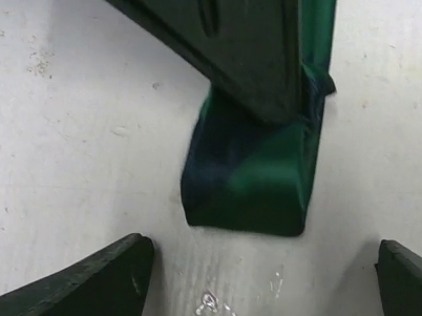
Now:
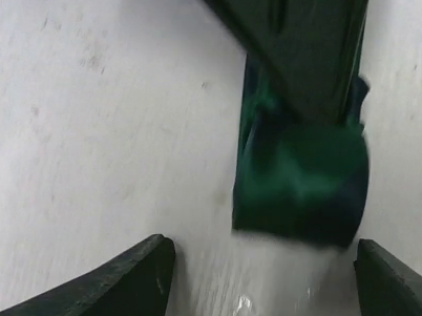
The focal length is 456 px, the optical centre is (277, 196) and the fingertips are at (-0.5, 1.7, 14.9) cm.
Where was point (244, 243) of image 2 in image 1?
[203, 241]
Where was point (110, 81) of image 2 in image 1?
[58, 87]
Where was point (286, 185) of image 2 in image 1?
[238, 183]
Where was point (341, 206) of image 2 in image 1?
[295, 200]
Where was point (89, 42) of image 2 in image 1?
[35, 48]
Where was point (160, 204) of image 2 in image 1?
[117, 207]
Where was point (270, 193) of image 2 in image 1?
[222, 192]
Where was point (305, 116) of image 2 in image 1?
[257, 112]
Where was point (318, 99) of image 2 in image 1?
[270, 92]
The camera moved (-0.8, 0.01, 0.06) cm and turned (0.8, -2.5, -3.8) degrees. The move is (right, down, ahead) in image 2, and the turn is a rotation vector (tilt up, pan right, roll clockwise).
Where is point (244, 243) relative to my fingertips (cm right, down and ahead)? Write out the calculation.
Match in image 1: (203, 241)
Lens distortion: small
With the camera's turn undone = (203, 241) rotated by (-0.8, 2.5, 3.8) degrees = (220, 243)
Shift in x = 220 - 244 = -24 px
Pixels from centre = 220 - 277 = -57 px
Depth = (focal length × move right - pixels from centre × move ahead) / shift = (456 × (-0.8) - (-57) × 0.06) / (-24) = (-364.8 - (-3.42)) / (-24) = -361.38 / (-24) = 15.1 cm
Right of the camera = (x - centre x) × depth / focal length = (244 - 277) × 15.1 / 456 = -1.1 cm
Down from the camera = (y - centre y) × depth / focal length = (243 - 196) × 15.1 / 456 = 1.6 cm
Offset = (right, down, depth) - fingertips = (-1.1, 1.6, 15.1) - (-0.5, 1.7, 14.9) = (-0.6, -0.1, 0.2) cm
Is that point where the fingertips would close? yes
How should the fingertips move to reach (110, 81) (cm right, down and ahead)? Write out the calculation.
Match in image 1: (58, 87)
Lens distortion: small, but the parallax is too slight for a reliable depth
Estimated depth ≈ 17.1 cm
Right of the camera = (x - centre x) × depth / focal length = (110 - 277) × 17.1 / 456 = -6.3 cm
Down from the camera = (y - centre y) × depth / focal length = (81 - 196) × 17.1 / 456 = -4.3 cm
Offset = (right, down, depth) - fingertips = (-6.3, -4.3, 17.1) - (-0.5, 1.7, 14.9) = (-5.8, -6.0, 2.2) cm
Is that point where the fingertips would close? no
